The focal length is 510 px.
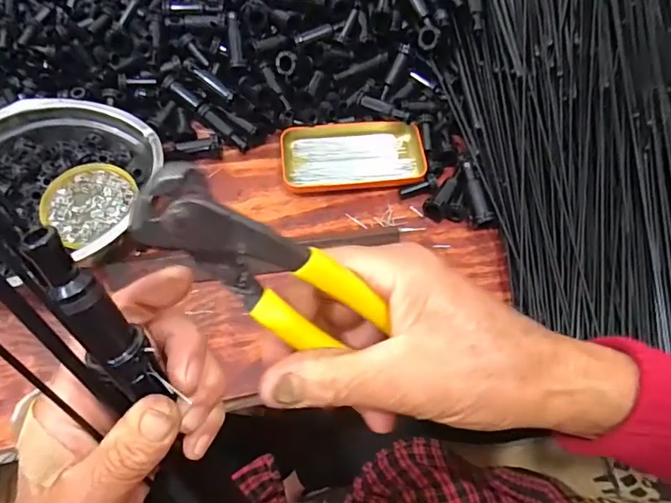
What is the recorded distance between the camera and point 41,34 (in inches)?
21.10

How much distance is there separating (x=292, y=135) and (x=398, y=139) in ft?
0.372

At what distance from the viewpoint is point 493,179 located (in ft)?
1.647

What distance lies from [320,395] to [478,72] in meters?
0.460

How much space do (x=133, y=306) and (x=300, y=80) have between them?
406 mm

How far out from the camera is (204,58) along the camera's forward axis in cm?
56.7

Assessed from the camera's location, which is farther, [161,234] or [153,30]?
[153,30]

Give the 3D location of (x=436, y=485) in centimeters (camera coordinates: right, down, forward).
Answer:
(11.1, 25.6, 56.3)

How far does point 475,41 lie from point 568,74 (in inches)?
4.20

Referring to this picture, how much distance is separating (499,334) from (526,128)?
0.377m

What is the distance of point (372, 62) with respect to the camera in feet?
1.885

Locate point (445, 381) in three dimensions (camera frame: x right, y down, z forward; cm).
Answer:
(4.1, 4.8, 19.0)

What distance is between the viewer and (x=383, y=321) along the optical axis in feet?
0.686

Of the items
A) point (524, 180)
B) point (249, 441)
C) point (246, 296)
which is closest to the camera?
point (246, 296)

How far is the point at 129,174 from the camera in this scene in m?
0.483

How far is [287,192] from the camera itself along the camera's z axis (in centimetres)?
52.4

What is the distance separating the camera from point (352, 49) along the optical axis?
1.892ft

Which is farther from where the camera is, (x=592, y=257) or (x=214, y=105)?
(x=214, y=105)

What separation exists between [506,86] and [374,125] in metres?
0.143

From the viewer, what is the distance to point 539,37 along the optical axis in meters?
0.549

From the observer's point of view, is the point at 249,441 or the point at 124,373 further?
the point at 249,441

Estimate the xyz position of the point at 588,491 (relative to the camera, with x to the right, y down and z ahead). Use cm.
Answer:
(30.8, 29.1, 62.4)

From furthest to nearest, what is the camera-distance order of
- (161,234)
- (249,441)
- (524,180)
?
(249,441), (524,180), (161,234)
